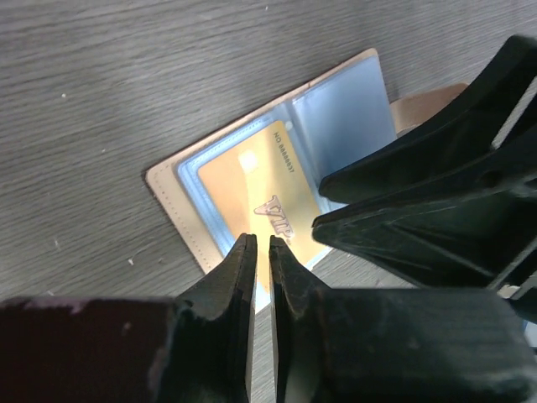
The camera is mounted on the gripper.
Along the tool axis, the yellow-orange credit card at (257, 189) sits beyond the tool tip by 1.6 inches.
